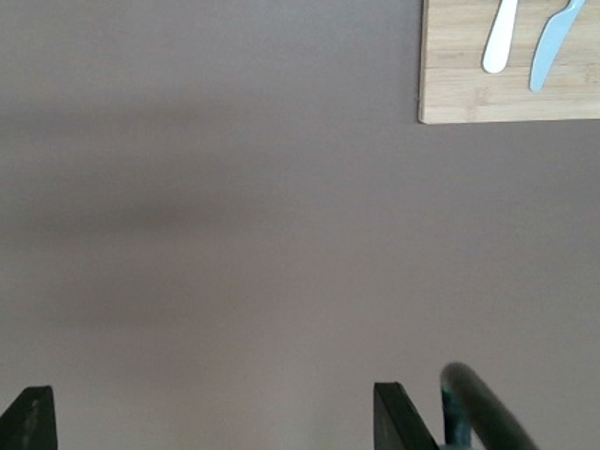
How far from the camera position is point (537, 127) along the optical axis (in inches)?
22.80

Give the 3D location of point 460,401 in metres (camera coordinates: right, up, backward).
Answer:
(0.034, -0.037, -0.121)

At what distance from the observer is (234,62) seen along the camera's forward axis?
20.75 inches

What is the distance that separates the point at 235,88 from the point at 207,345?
295 mm

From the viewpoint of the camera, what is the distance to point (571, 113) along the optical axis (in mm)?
568

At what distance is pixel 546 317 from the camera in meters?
0.656

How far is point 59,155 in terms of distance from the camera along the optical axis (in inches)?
21.23

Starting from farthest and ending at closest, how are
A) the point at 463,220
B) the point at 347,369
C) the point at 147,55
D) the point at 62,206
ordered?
1. the point at 347,369
2. the point at 463,220
3. the point at 62,206
4. the point at 147,55

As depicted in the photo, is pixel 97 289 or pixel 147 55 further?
pixel 97 289

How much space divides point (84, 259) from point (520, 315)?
0.498 metres

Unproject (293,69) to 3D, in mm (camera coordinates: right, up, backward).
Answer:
(-8, 156, -535)

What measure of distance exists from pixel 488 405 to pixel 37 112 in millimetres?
531

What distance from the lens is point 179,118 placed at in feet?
1.770

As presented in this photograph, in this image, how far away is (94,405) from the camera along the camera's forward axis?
2.102ft

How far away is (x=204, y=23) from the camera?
0.512 meters

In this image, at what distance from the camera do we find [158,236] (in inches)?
22.78

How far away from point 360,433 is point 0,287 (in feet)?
1.511

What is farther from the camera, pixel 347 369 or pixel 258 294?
pixel 347 369

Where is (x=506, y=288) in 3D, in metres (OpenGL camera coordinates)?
(0.232, -0.071, -0.638)

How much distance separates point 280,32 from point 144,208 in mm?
230

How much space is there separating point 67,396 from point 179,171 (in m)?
0.312

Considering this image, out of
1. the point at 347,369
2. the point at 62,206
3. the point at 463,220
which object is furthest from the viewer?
the point at 347,369

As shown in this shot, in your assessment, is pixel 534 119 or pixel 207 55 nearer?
pixel 207 55
